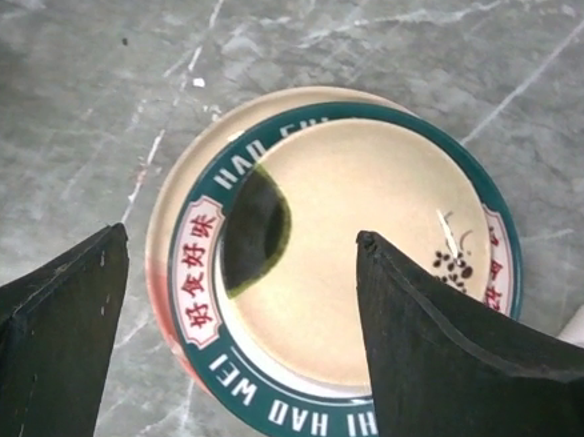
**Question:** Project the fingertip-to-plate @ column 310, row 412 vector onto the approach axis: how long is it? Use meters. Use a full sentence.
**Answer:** Projected onto the approach axis, the distance from the fingertips to the plate @ column 310, row 412 comes to 0.026 m.

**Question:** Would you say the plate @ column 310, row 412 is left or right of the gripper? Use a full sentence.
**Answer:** For alignment with the plate @ column 310, row 412, the direction of travel is right.

